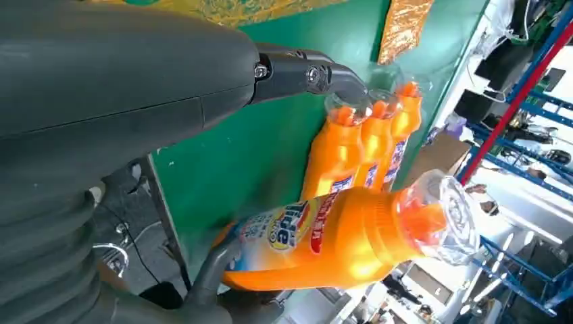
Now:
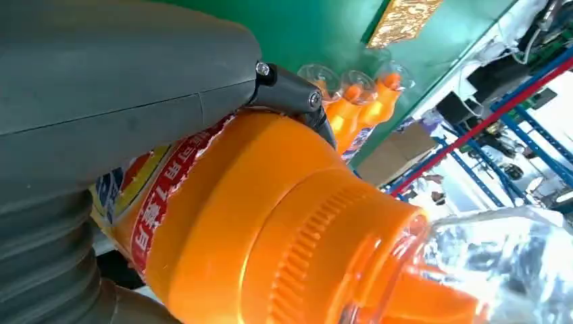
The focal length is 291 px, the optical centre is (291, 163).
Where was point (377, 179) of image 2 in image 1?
hidden
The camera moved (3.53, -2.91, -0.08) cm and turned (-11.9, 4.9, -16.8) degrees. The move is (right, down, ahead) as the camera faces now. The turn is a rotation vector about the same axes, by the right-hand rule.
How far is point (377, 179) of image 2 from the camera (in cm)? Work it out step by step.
Match in image 1: hidden, so can't triangulate
Estimated depth ≈ 100.4 cm
